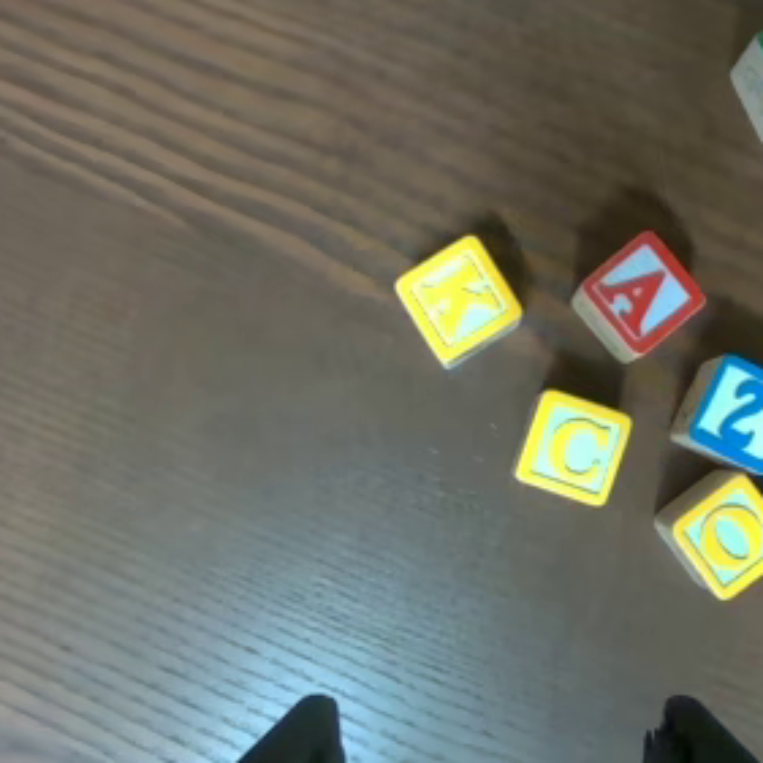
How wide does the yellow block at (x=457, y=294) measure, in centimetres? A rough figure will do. 3
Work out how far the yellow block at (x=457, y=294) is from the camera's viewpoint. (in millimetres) 273
